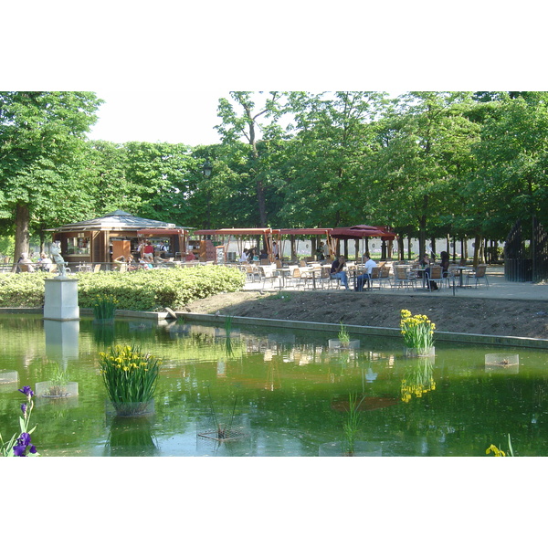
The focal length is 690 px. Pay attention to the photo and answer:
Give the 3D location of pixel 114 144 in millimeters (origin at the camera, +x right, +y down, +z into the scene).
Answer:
(-12295, -9970, 53062)

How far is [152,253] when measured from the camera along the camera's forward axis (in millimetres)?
37719

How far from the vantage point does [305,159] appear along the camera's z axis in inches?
1474

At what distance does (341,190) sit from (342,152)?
2.04 m

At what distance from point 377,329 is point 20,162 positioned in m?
25.1

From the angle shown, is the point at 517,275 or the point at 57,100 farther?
the point at 57,100

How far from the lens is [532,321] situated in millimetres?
13492

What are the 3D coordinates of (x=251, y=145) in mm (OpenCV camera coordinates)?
(-1469, -8425, 45156)

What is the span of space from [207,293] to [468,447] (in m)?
14.6

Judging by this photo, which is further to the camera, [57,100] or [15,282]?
[57,100]

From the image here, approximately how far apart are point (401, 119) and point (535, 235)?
11.0m

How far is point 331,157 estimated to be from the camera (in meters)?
36.5

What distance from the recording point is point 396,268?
19266 millimetres

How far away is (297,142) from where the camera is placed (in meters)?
40.9

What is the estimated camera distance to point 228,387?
9742 millimetres

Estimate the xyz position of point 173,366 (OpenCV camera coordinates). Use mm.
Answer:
(-1668, 1546, 11469)

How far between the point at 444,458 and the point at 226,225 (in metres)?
44.7

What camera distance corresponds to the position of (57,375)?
9383 millimetres

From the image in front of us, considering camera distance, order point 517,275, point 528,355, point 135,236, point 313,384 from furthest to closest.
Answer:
point 135,236, point 517,275, point 528,355, point 313,384

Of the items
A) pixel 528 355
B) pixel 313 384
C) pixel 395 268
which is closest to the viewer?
pixel 313 384

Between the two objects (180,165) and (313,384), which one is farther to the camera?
(180,165)

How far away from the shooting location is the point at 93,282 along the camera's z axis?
2184 centimetres

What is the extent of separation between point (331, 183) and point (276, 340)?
22852 millimetres
